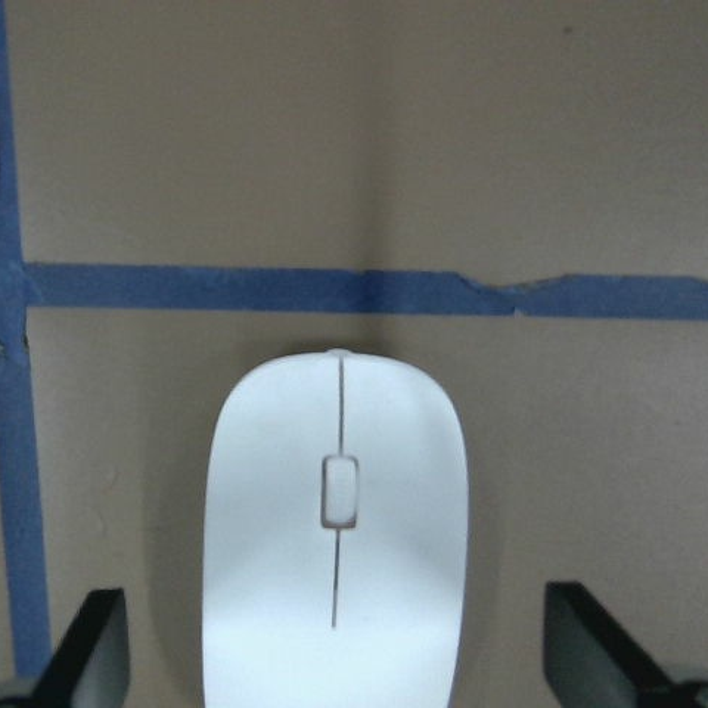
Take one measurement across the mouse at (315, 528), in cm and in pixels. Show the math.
Real span ~ 5.7 cm
Edge pixels: (204, 528), (466, 528)
Span in pixels = 466 - 204 = 262 px
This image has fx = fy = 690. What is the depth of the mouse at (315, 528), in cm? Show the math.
Distance = focal length * real span / span in pixels = 690 * 5.7 / 262 = 15.0 cm
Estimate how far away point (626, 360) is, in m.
0.16
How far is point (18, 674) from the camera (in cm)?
18.4
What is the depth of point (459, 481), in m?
0.15
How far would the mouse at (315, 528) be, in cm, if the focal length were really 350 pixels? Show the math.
Distance = focal length * real span / span in pixels = 350 * 5.7 / 262 = 7.6 cm
